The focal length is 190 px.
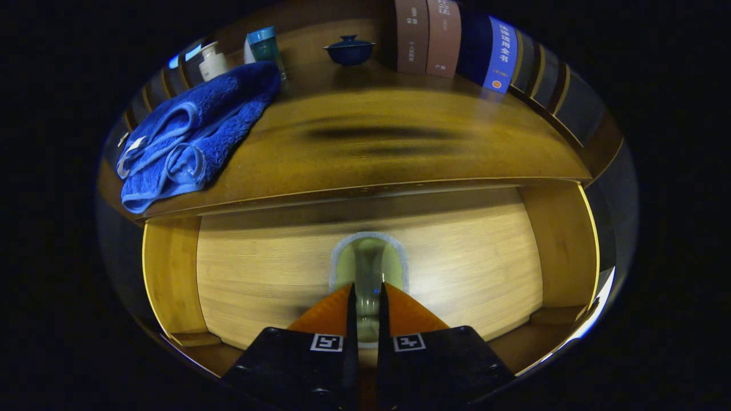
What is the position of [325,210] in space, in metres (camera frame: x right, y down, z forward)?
(-0.051, -0.003, 0.212)

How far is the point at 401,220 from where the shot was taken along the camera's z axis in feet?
0.673

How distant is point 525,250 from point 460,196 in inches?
4.90

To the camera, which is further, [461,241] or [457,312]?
[461,241]

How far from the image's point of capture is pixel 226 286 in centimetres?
16.5

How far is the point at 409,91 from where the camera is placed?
0.421 feet

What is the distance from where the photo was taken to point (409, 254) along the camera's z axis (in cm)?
18.5

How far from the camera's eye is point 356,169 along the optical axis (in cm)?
8.8

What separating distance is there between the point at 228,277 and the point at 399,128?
256mm

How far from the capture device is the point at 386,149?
3.66 inches

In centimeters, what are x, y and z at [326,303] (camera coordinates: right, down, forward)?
(-2.7, 6.5, 10.3)

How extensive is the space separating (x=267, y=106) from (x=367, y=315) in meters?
0.225

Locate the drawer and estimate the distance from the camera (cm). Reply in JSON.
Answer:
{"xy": [457, 274], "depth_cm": 17.3}

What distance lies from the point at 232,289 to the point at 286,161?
0.654ft

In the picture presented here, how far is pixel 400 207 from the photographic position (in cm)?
21.2

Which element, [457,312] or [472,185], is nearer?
[472,185]

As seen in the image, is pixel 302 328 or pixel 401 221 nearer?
pixel 302 328

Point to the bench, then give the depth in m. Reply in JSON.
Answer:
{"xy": [400, 153], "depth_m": 0.091}

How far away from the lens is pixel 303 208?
0.702 feet
